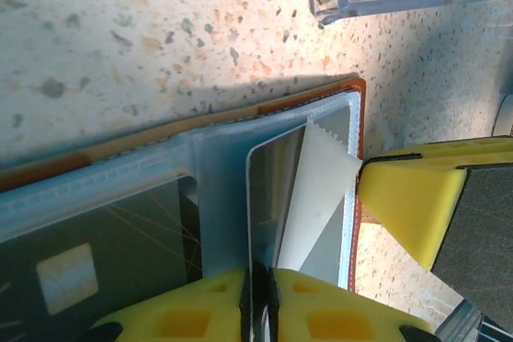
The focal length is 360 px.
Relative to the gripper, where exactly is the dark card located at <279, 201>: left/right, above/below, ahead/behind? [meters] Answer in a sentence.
Using the gripper's own axes, the move from the fingertips to the dark card located at <279, 201> is 0.005 metres right, 0.014 metres up and 0.018 metres forward.
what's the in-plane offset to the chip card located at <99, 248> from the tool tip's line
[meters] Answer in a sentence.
The gripper is lined up with the chip card located at <99, 248> once it moves 0.031 metres left and 0.025 metres up.
